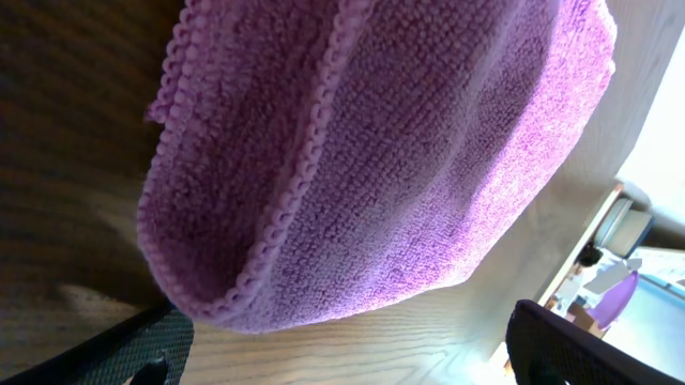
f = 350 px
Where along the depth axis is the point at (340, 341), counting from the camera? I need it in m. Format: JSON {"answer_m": 0.185}
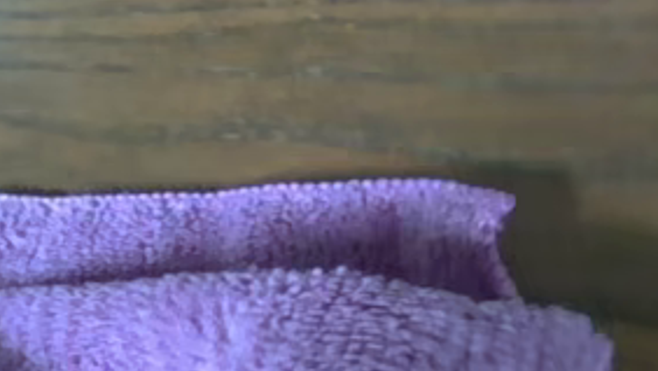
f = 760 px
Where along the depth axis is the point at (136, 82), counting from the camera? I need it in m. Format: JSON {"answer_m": 0.174}
